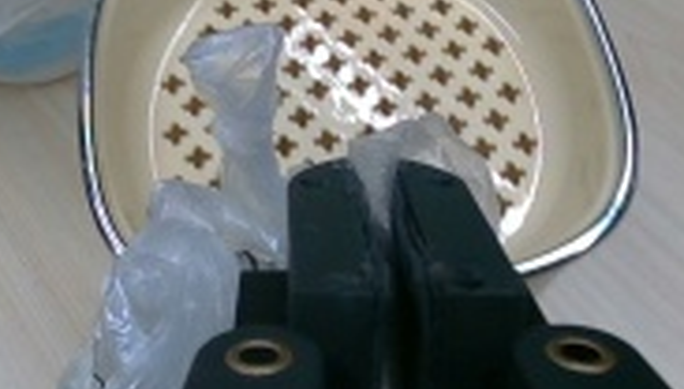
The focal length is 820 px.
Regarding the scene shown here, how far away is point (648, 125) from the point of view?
0.369 metres

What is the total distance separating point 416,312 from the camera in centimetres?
8.4

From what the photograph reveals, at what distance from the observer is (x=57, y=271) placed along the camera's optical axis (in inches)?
12.93

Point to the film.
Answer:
(151, 301)

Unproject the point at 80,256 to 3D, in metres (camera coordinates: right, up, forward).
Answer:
(-0.109, -0.025, 0.332)

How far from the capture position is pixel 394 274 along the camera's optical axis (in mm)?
95

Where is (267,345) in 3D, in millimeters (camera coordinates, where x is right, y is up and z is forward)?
(-7, -14, 75)

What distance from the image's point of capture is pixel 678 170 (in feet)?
1.172

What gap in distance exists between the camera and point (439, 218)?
9.4 cm

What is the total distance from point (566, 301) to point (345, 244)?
0.835 ft

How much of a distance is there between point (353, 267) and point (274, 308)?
0.038 ft

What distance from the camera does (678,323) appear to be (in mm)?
323

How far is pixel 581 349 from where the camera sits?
0.077 m
